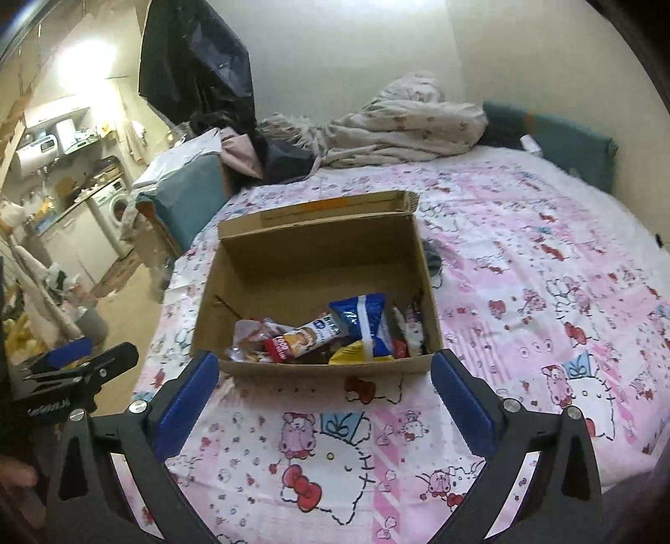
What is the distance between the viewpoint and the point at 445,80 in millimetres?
1182

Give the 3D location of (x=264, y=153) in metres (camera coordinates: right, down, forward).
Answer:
(-0.265, -0.545, 1.015)

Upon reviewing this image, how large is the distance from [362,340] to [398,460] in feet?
0.473

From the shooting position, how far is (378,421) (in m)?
0.259

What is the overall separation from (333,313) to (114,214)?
2967 mm

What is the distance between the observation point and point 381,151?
918 mm

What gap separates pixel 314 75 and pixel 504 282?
161.9 centimetres

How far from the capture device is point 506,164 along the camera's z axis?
737mm

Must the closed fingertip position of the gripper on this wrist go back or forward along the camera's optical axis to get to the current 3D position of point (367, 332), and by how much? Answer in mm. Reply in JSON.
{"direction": "forward", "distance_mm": 153}

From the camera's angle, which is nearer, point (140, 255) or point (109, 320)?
point (140, 255)

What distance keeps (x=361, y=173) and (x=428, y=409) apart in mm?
821

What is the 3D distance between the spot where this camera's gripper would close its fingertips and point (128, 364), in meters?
0.140

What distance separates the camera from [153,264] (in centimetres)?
77.7

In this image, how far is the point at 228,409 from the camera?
30.3 cm

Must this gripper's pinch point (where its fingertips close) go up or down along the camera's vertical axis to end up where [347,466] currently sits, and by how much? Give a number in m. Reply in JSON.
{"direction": "down", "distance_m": 0.167}

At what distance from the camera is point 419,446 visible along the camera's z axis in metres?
0.221

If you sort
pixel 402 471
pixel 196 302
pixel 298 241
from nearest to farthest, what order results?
1. pixel 402 471
2. pixel 298 241
3. pixel 196 302

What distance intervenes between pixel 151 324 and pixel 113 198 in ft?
6.185

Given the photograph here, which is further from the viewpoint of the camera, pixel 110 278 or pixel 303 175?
pixel 110 278

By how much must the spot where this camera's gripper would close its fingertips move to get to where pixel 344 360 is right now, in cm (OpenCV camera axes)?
(2.2, 5.8, 15.8)

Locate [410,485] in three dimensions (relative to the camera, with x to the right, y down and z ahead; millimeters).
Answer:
(86, 209, 187)

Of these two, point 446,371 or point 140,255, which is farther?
point 140,255

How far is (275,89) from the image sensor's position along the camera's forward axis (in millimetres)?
1316

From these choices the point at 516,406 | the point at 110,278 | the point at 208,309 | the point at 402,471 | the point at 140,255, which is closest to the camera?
the point at 516,406

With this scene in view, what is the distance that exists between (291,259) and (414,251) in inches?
7.26

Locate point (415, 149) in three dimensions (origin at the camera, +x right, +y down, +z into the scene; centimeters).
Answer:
(36.7, -52.1, 90.2)

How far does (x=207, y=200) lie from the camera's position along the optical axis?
79.2 cm
